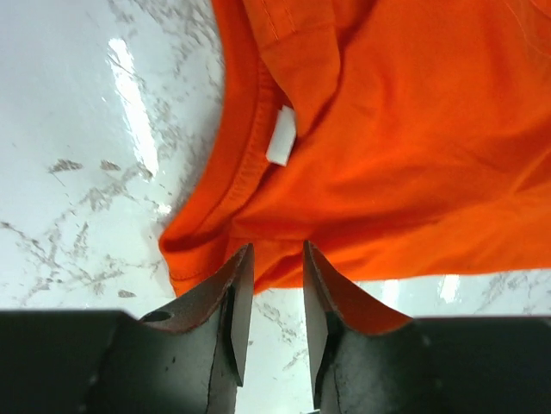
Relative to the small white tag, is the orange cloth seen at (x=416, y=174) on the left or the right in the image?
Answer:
right
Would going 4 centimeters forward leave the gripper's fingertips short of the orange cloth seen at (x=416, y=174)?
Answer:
yes
